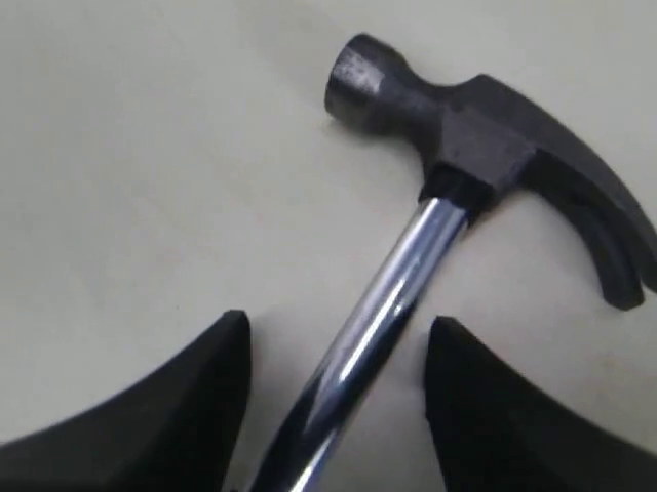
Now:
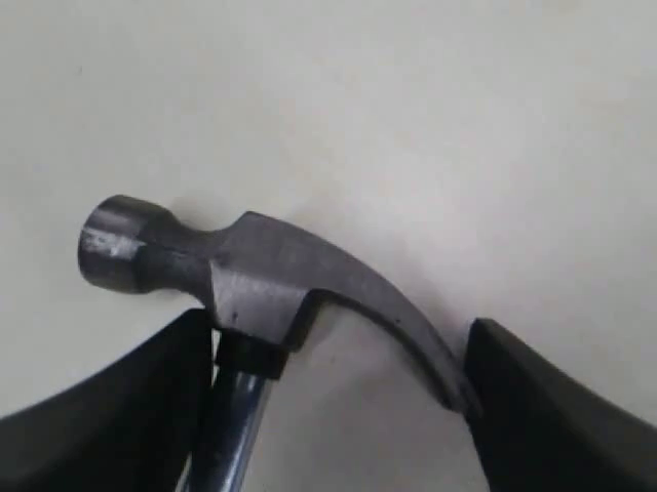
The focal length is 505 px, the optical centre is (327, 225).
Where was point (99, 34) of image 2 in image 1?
out of view
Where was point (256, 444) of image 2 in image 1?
on the gripper
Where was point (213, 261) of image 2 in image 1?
moved
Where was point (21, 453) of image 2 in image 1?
on the gripper
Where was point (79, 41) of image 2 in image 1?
out of view
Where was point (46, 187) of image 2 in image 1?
out of view
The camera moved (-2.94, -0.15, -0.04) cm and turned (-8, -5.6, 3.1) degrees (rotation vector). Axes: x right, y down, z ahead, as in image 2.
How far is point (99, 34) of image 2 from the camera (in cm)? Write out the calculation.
Match in image 1: out of view, so can't triangulate
Estimated depth: about 16.2 cm
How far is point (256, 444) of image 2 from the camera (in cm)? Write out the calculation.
Match in image 1: it moves with the camera, so can't triangulate
Estimated depth: about 6.4 cm
